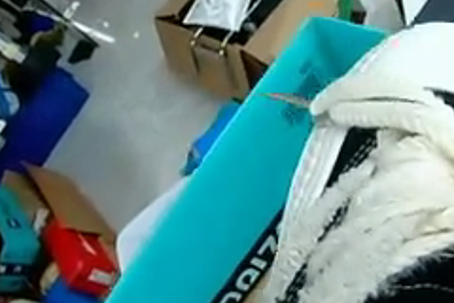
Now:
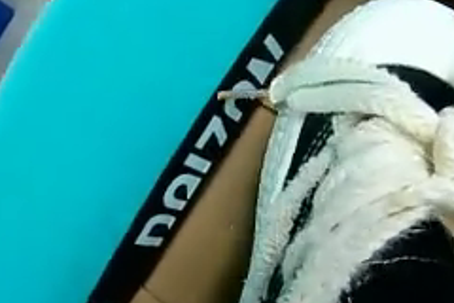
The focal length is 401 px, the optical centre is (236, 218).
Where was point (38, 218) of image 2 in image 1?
[168, 287]
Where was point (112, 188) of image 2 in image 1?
[208, 274]
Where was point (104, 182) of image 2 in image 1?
[205, 271]
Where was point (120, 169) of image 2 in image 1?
[213, 264]
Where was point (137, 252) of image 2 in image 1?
out of view
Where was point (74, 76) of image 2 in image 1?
[197, 216]
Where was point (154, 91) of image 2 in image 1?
[236, 223]
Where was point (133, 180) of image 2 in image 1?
[220, 271]
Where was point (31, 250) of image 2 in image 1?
out of view
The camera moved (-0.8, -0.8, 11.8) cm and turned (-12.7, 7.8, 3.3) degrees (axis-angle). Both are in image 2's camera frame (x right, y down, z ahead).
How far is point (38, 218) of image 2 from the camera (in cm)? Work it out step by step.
Match in image 1: (168, 287)
Lens distortion: too large to triangulate
Depth: about 12.8 cm
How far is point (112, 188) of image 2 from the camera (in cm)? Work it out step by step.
Match in image 1: (208, 274)
Lens distortion: too large to triangulate
Depth: about 14.9 cm
